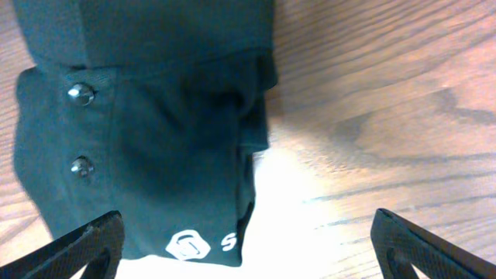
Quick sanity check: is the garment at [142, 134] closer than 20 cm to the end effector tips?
yes
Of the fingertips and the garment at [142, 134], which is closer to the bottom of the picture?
the fingertips
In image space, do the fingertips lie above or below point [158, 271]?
above
